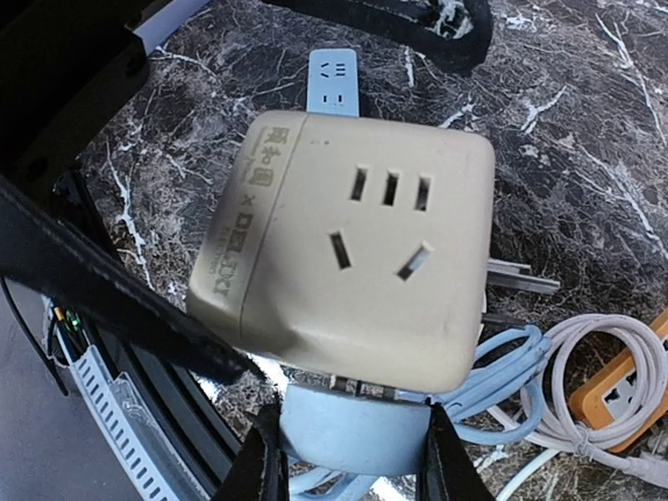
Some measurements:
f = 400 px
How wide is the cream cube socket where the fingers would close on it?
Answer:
2.1 in.
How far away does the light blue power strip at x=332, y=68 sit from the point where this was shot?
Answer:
13.5 in.
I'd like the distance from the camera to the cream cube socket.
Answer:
2.8 in.
